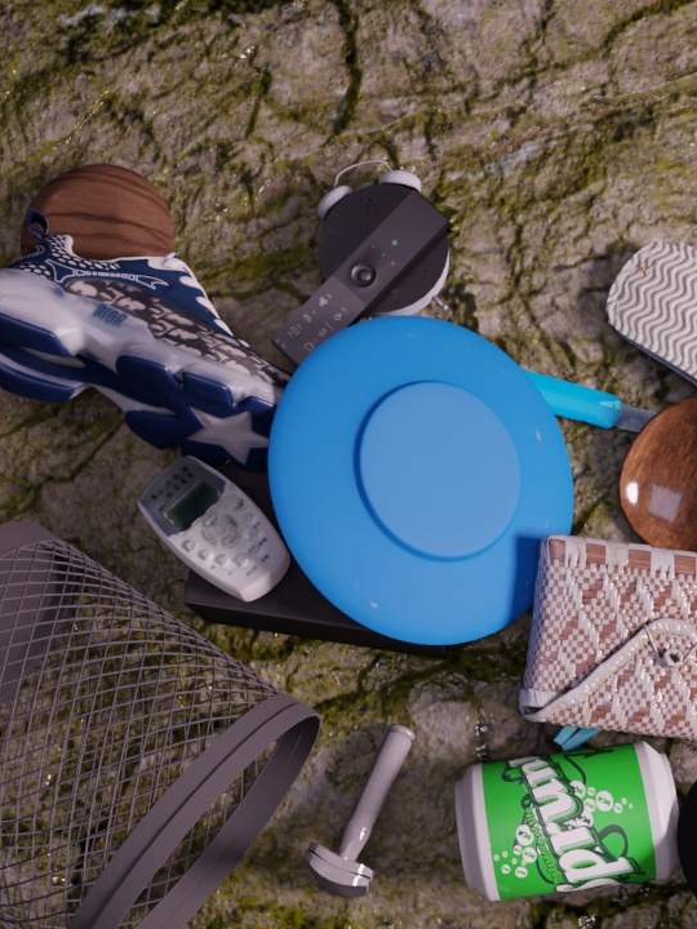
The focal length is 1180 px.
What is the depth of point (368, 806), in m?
0.782
